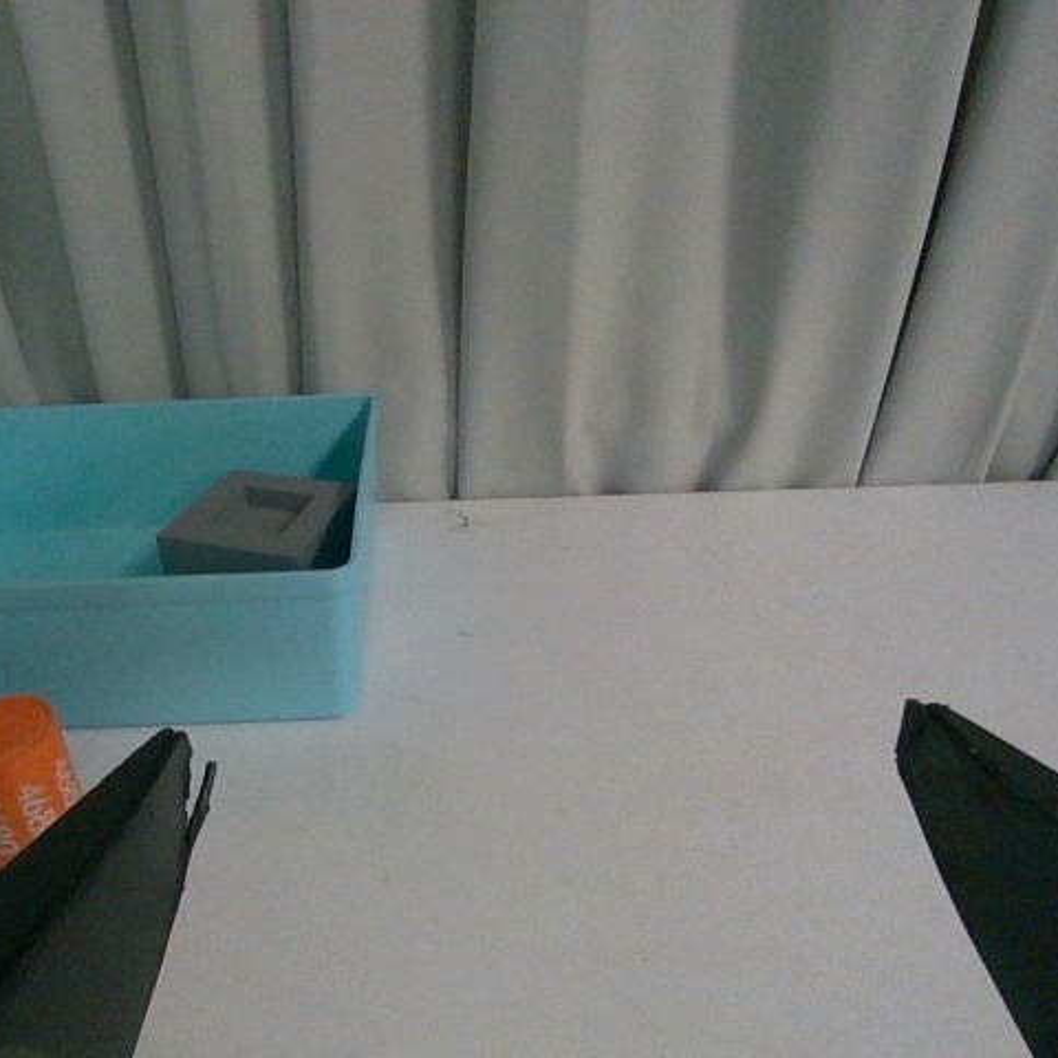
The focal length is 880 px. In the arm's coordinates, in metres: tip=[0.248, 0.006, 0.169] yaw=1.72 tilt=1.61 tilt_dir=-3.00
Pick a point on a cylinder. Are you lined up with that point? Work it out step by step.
Cylinder: at (12, 772)
Going straight down, the gripper lands: below the picture
Error right in the picture ≈ -0.188 m
Error up in the picture ≈ 0.191 m
Picture right, in the arm's axes = (cos(yaw), sin(yaw)) = (cos(1.72), sin(1.72)) = (-0.149, 0.989)
Picture up, in the arm's axes = (-sin(yaw), cos(yaw)) = (-0.989, -0.149)
Move = error right × picture right + error up × picture up = -0.188 × (-0.149, 0.989) + 0.191 × (-0.989, -0.149) = (-0.161, -0.214) m
Target = tip + move = (0.248, 0.006) + (-0.161, -0.214) = (0.087, -0.208) m
Distance to move = √((-0.161)² + (-0.214)²) = 0.268 m
Lined up (within 0.02 m)? 0.268 ≥ 0.02, so no
